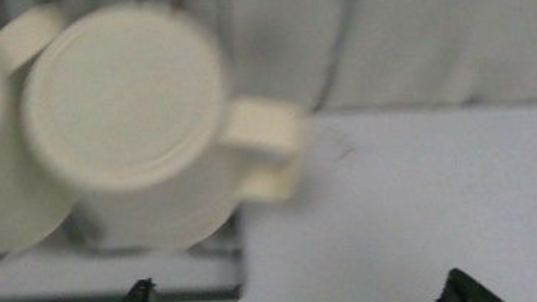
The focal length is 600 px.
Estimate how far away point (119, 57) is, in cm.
22.3
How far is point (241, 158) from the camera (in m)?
0.25
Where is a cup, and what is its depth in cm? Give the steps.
Position in the image: (134, 119)
Endpoints: (80, 191), (227, 72)
Size in pixels = √((227 - 80)² + (191 - 72)²) = 189 px
Physical size ≈ 6.8 cm
Distance = focal length × physical size / size in pixels = 600 × 6.8 / 189 = 21.6 cm
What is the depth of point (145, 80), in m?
0.22
